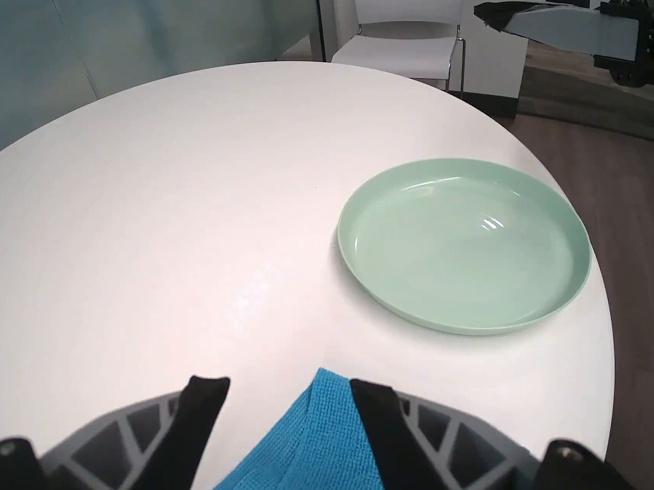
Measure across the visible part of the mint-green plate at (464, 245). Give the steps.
True span ≈ 18.7 cm
Edge pixels: (340, 218), (588, 273)
Apparent span = √((588 - 340)² + (273 - 218)²) = 254 px
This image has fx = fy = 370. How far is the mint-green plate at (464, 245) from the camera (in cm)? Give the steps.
Distance = focal length × true span / apparent span = 370 × 18.7 / 254 = 27.2 cm
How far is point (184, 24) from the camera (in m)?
1.033
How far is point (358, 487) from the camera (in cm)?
18.1
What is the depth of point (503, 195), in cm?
31.8
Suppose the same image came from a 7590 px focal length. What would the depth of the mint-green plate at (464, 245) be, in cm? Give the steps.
Distance = focal length × true span / apparent span = 7590 × 18.7 / 254 = 558.8 cm
